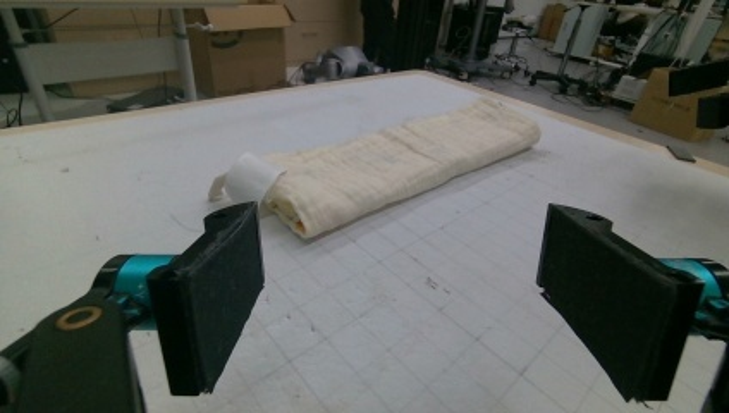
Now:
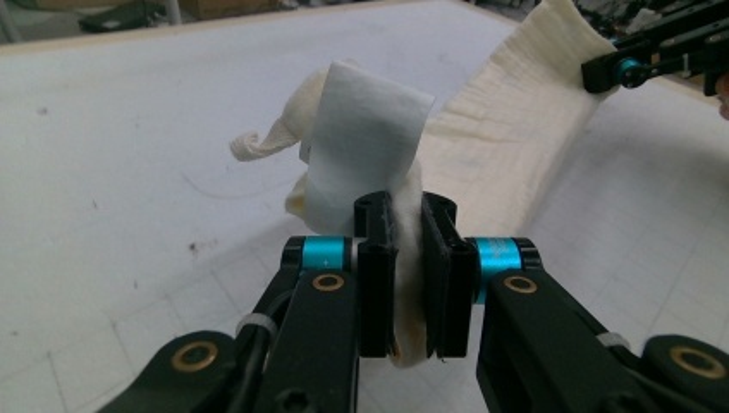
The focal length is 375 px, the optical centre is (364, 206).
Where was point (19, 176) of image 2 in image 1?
[40, 218]
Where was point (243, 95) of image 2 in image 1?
[230, 154]
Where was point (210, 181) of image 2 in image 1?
[193, 219]
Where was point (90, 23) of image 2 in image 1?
[116, 106]
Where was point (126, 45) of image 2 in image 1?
[138, 119]
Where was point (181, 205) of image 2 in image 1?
[167, 238]
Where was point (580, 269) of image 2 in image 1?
[503, 283]
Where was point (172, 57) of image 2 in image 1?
[175, 127]
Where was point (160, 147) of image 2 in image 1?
[156, 194]
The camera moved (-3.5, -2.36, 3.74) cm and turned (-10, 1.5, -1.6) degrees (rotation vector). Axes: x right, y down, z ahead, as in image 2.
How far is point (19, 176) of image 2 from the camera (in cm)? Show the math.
Match in image 1: (40, 218)
Lens distortion: small
With the camera's turn undone = (40, 218) rotated by (10, -1.5, 1.6) degrees = (19, 142)
Shift in y = 142 - 176 = -34 px
Pixels from centre = 142 - 206 = -64 px
Depth = (focal length * move down - pixels from centre * move ahead) / shift = (375 * (-2.36) - (-64) * 3.74) / (-34) = (-885 - (-239.36)) / (-34) = -645.64 / (-34) = 19.0 cm
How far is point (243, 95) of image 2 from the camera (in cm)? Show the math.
Match in image 1: (230, 154)
Lens distortion: small
With the camera's turn undone = (230, 154) rotated by (10, -1.5, 1.6) degrees = (215, 80)
Shift in x = 215 - 243 = -28 px
Pixels from centre = 215 - 364 = -149 px
Depth = (focal length * move right - pixels from centre * move ahead) / shift = (375 * (-3.5) - (-149) * 3.74) / (-28) = (-1312.5 - (-557.26)) / (-28) = -755.24 / (-28) = 27.0 cm
